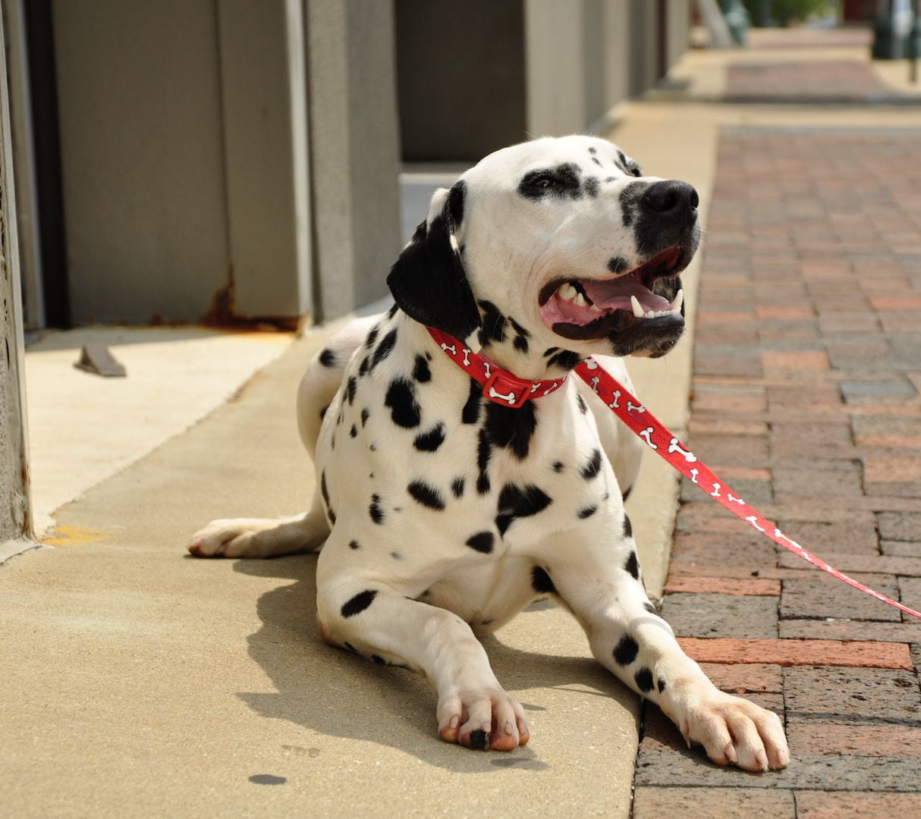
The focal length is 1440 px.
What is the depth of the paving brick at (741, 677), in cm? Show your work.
Endpoints: (703, 670), (781, 671)
Actual size: about 18.8 cm
Apparent size = sqrt((781 - 703)^2 + (671 - 670)^2) = 78 px
Distance = focal length * actual size / apparent size = 1440 * 18.8 / 78 = 347.1 cm
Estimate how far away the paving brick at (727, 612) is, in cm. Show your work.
Endpoints: (662, 614), (778, 617)
Actual size: about 31.4 cm
Apparent size = sqrt((778 - 662)^2 + (617 - 614)^2) = 116 px
Distance = focal length * actual size / apparent size = 1440 * 31.4 / 116 = 389.8 cm
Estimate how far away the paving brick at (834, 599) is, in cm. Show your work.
Endpoints: (781, 593), (898, 596)
Actual size: about 32.8 cm
Apparent size = sqrt((898 - 781)^2 + (596 - 593)^2) = 117 px
Distance = focal length * actual size / apparent size = 1440 * 32.8 / 117 = 403.7 cm
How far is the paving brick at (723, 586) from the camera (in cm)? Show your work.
Endpoints: (666, 584), (781, 588)
Actual size: about 32.9 cm
Apparent size = sqrt((781 - 666)^2 + (588 - 584)^2) = 115 px
Distance = focal length * actual size / apparent size = 1440 * 32.9 / 115 = 412.0 cm
